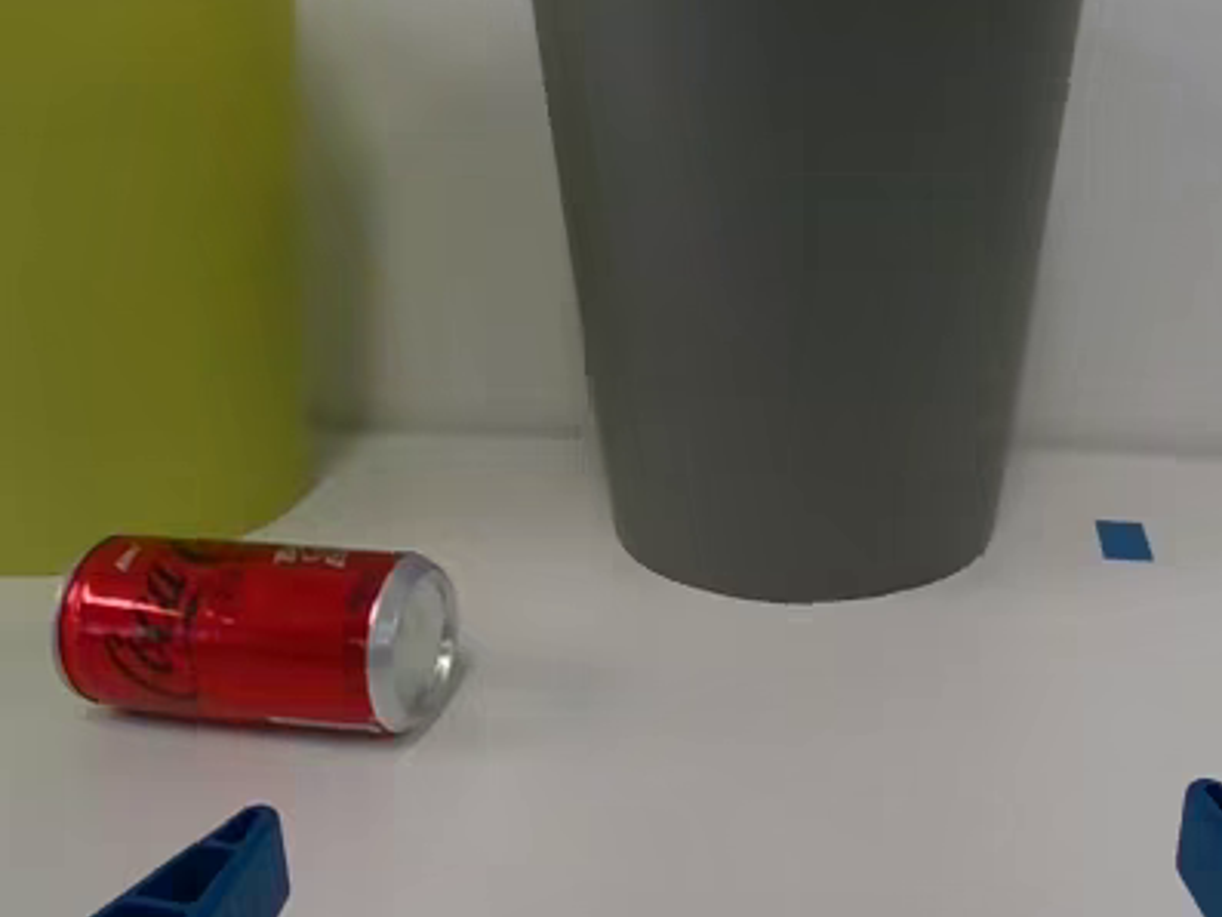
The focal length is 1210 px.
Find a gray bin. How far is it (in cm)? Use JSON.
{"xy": [807, 220], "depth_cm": 37.8}
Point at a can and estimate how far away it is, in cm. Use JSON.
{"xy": [207, 632], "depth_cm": 33.9}
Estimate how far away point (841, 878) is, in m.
0.298
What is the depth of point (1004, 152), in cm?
38.9
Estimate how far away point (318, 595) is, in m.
0.338
